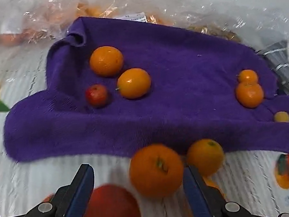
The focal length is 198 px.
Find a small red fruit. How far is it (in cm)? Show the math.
Pixel: (97, 95)
Edges: (91, 85), (103, 106)
Size in the image = sqrt((103 - 91)**2 + (106 - 85)**2) = 24 px
True size ~ 2.3 cm
Depth = focal length * true size / size in the image = 198 * 2.3 / 24 = 19.0 cm
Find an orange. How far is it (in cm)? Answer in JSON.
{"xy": [156, 171], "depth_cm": 13.2}
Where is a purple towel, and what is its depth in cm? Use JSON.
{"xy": [167, 101], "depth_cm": 22.0}
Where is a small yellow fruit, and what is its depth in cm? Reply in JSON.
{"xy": [282, 117], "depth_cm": 22.2}
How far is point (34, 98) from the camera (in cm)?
14.3
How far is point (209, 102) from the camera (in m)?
0.236
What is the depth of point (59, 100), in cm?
15.0
